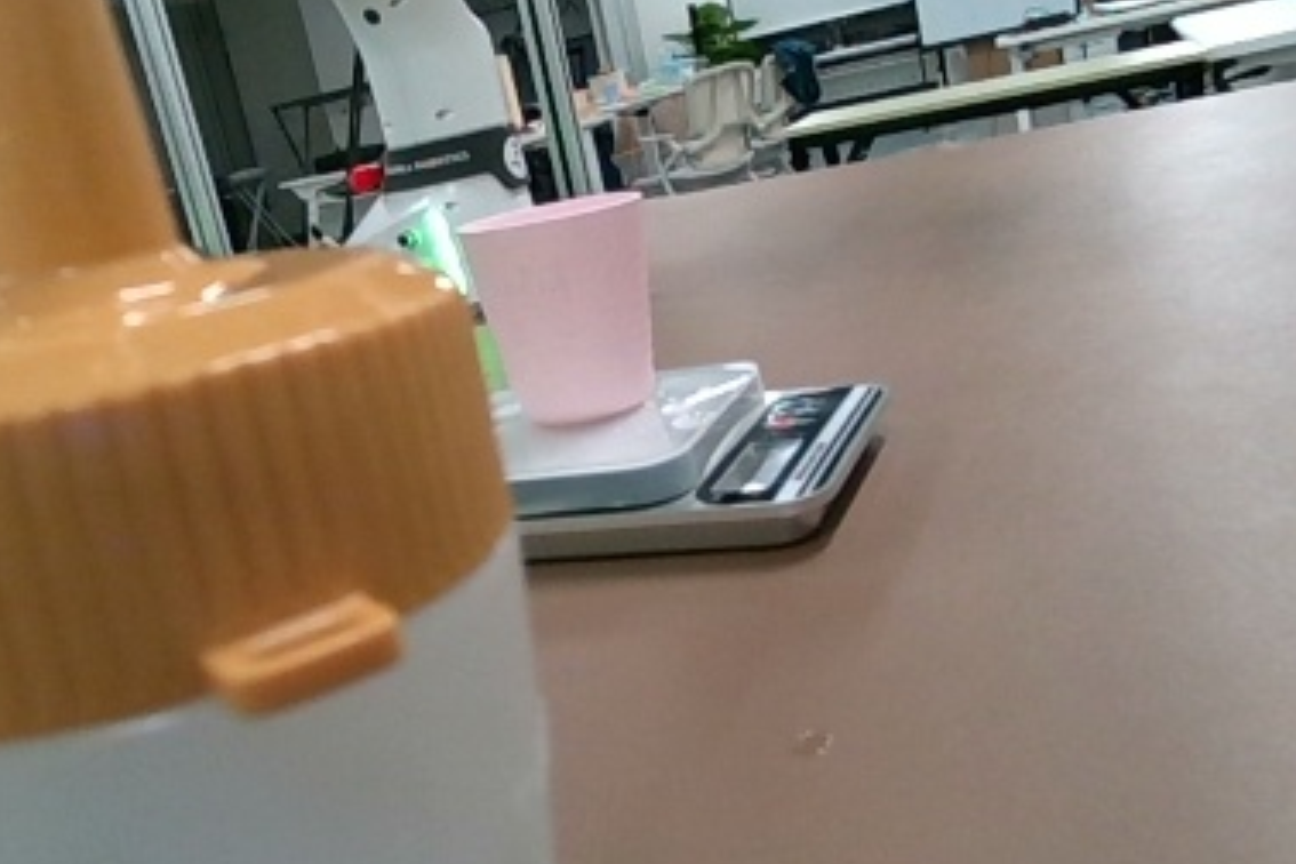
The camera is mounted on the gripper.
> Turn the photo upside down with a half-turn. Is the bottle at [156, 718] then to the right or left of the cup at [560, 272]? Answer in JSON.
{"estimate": "right"}
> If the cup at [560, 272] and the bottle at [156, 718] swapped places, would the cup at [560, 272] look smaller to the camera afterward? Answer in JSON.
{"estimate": "no"}
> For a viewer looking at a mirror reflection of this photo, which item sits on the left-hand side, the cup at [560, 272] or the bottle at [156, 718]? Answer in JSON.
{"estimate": "the cup"}
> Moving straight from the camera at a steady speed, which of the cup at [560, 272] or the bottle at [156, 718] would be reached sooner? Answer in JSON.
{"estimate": "the bottle"}
